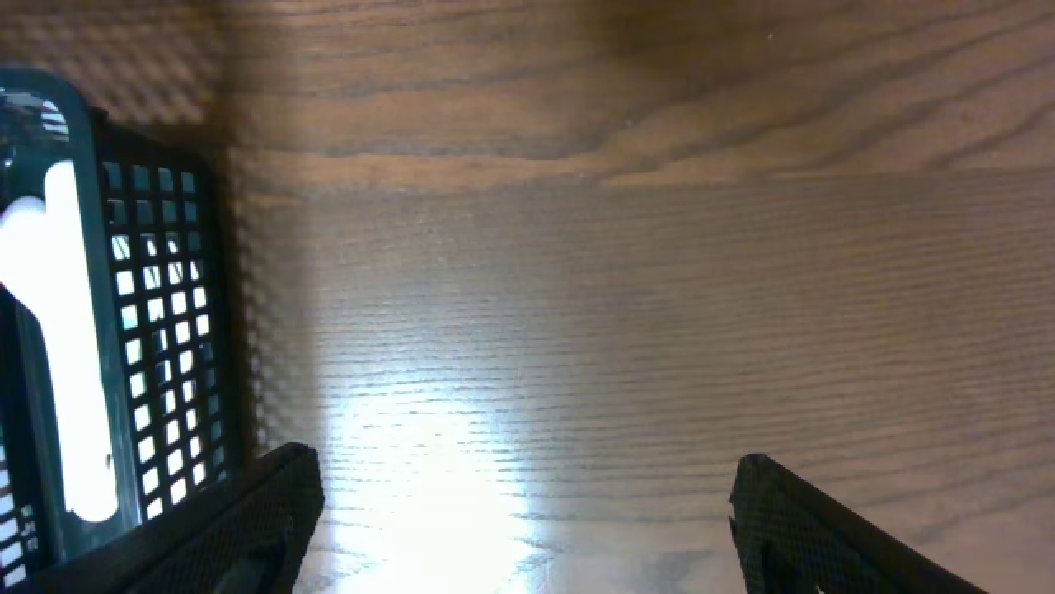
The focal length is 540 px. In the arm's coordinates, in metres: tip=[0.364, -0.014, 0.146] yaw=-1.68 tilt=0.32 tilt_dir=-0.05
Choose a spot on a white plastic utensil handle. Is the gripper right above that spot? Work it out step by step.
White plastic utensil handle: at (42, 238)
Spot straight below the gripper: (530, 331)
Offset right in the picture ~ -0.222 m
Offset up in the picture ~ 0.041 m
Picture right, in the arm's axes = (cos(yaw), sin(yaw)) = (cos(-1.68), sin(-1.68)) = (-0.109, -0.994)
Picture up, in the arm's axes = (-sin(yaw), cos(yaw)) = (0.994, -0.109)
Move = offset right * picture right + offset up * picture up = -0.222 * (-0.109, -0.994) + 0.041 * (0.994, -0.109) = (0.065, 0.216) m
Target = tip + move = (0.364, -0.014) + (0.065, 0.216) = (0.429, 0.202) m
Distance to move = sqrt(0.065**2 + 0.216**2) = 0.226 m
Lined up (within 0.02 m)? 0.226 >= 0.02, so no
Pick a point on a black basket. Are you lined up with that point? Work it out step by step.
Black basket: at (144, 187)
Spot straight below the gripper: (530, 331)
Offset right in the picture ~ -0.141 m
Offset up in the picture ~ 0.061 m
Picture right, in the arm's axes = (cos(yaw), sin(yaw)) = (cos(-1.68), sin(-1.68)) = (-0.109, -0.994)
Picture up, in the arm's axes = (-sin(yaw), cos(yaw)) = (0.994, -0.109)
Move = offset right * picture right + offset up * picture up = -0.141 * (-0.109, -0.994) + 0.061 * (0.994, -0.109) = (0.076, 0.134) m
Target = tip + move = (0.364, -0.014) + (0.076, 0.134) = (0.440, 0.120) m
Distance to move = sqrt(0.076**2 + 0.134**2) = 0.154 m
Lined up (within 0.02 m)? 0.154 >= 0.02, so no
